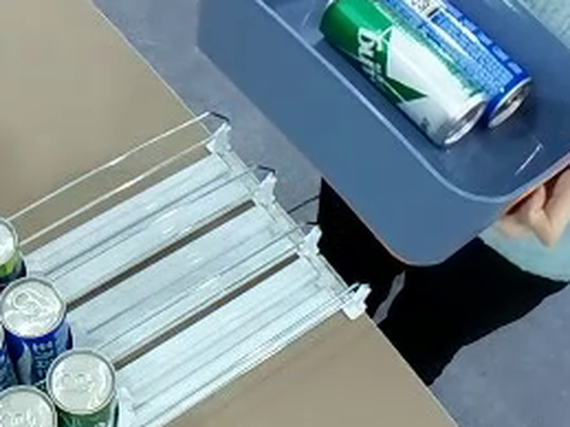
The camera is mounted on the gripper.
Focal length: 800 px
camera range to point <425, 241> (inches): 21.7
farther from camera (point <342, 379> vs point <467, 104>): point <342, 379>
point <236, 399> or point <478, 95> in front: point <478, 95>
